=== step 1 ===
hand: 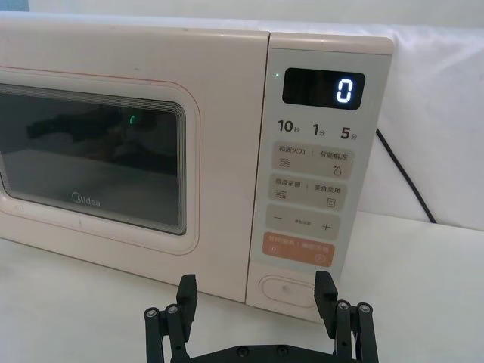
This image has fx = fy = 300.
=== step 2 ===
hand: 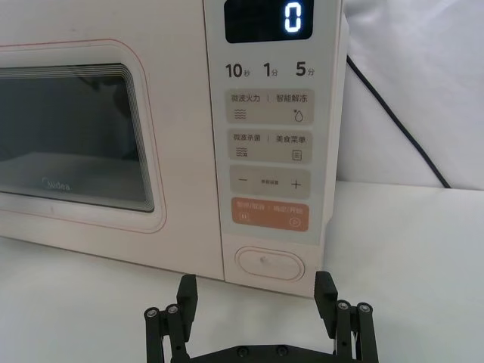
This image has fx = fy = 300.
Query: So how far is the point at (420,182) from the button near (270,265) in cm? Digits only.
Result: 35.8
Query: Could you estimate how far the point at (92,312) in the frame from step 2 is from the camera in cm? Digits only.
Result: 26.3
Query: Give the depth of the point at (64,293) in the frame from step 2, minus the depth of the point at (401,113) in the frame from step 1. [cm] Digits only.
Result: -18.1
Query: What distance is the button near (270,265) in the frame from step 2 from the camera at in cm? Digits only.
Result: 24.7
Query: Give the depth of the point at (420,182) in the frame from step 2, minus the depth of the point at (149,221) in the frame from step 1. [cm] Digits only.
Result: 17.9
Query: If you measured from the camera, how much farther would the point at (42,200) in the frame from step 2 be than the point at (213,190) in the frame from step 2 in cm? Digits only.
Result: 7.9
